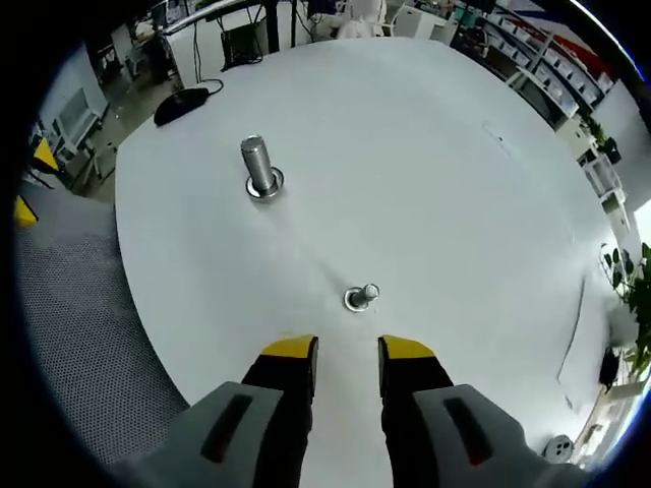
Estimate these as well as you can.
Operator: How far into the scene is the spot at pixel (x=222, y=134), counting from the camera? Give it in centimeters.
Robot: The spot at pixel (x=222, y=134) sits about 23.8 cm away.
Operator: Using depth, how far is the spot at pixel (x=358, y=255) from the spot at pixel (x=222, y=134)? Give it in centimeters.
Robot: 24.6 cm
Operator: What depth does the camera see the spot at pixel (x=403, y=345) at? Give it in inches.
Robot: I'd say 3.5 in.
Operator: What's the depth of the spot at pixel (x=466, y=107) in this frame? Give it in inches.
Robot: It's 13.1 in away.
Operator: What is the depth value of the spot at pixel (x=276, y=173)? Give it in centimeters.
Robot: It's 19.8 cm away.
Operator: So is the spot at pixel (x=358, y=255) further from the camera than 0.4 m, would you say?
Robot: no
